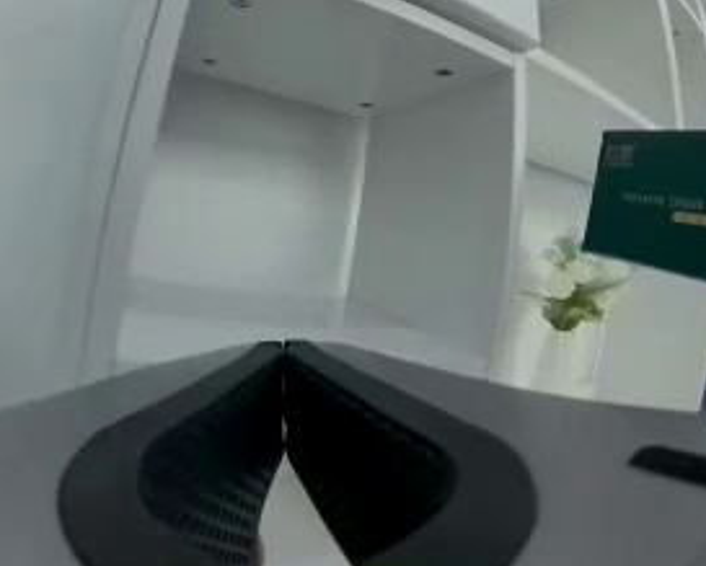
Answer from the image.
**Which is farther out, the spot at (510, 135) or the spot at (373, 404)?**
The spot at (510, 135).

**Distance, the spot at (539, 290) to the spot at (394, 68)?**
~56.7 cm.

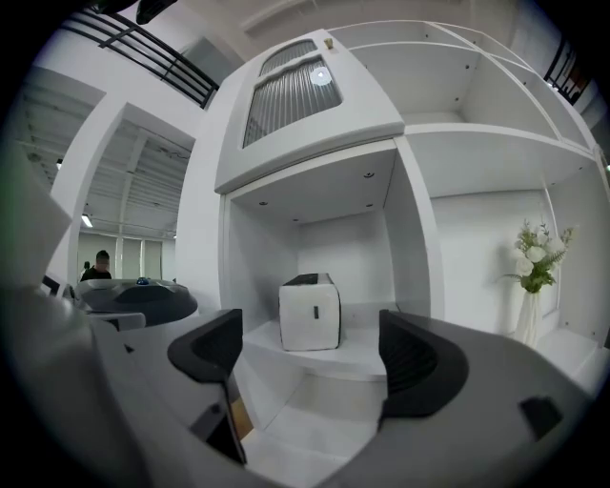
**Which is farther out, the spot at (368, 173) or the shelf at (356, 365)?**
The spot at (368, 173).

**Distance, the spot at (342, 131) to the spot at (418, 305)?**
~22.0 cm.

